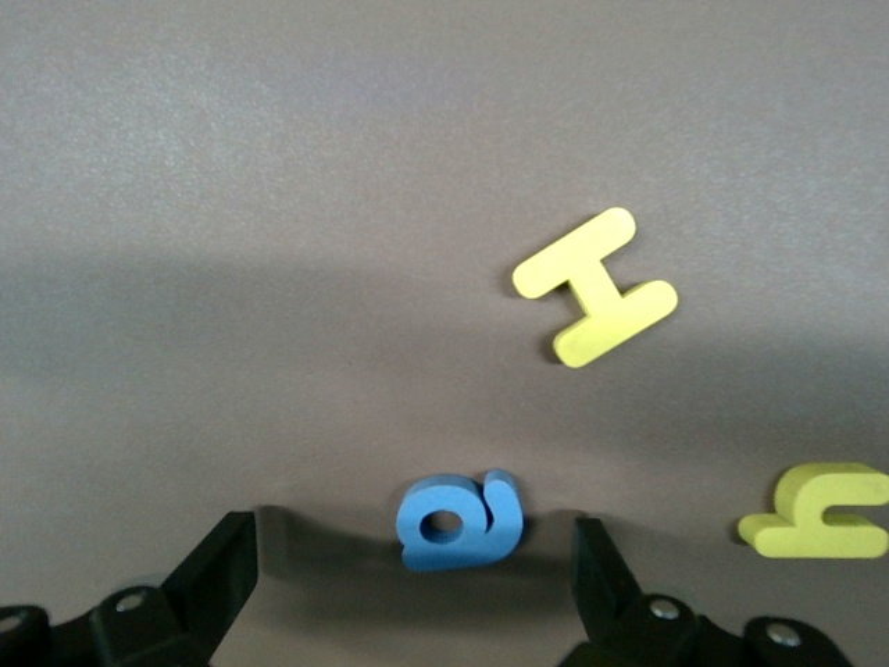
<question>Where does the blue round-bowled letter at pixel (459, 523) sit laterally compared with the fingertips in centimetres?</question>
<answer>For the blue round-bowled letter at pixel (459, 523): 1.3 cm to the right.</answer>
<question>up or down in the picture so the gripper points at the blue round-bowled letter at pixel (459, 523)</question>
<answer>It has to go up to point at the blue round-bowled letter at pixel (459, 523).</answer>
